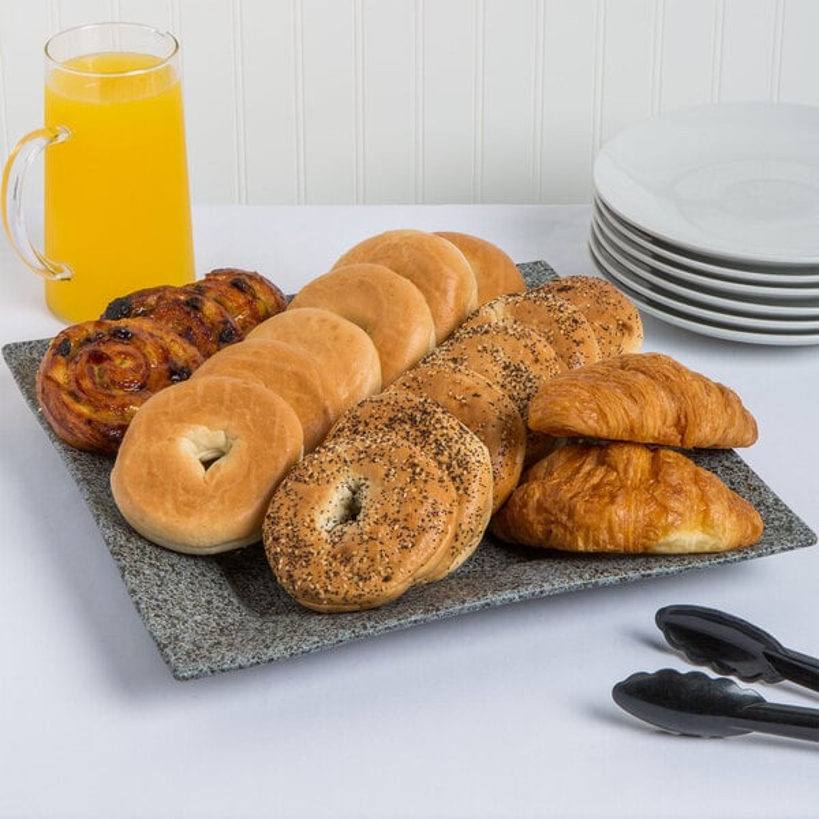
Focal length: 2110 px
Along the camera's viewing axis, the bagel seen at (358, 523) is 1.1 m out.
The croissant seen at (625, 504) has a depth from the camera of 1.1 m.
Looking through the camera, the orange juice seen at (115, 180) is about 1.4 m away.
